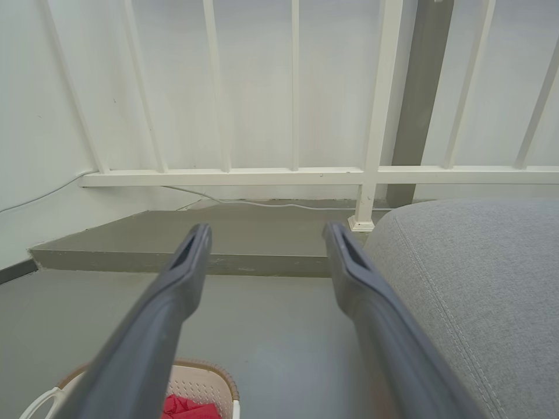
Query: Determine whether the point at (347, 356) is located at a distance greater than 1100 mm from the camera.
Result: Nope.
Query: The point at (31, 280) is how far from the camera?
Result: About 790 mm.
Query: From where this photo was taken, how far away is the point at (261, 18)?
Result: 823 mm, roughly.
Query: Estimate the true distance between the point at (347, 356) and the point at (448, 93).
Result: Estimated: 794 mm.
